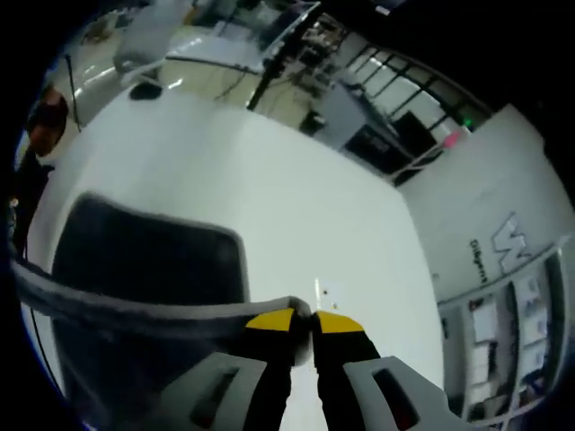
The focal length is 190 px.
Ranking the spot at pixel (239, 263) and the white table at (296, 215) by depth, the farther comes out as the white table at (296, 215).
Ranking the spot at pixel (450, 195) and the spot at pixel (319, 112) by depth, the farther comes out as the spot at pixel (319, 112).
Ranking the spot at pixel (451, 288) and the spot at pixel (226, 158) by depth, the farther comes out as the spot at pixel (451, 288).
